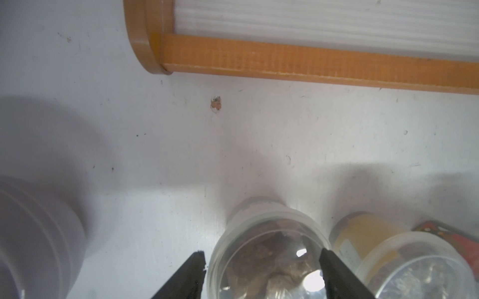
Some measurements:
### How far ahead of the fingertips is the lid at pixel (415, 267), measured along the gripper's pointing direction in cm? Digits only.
0.5

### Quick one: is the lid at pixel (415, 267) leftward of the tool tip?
nope

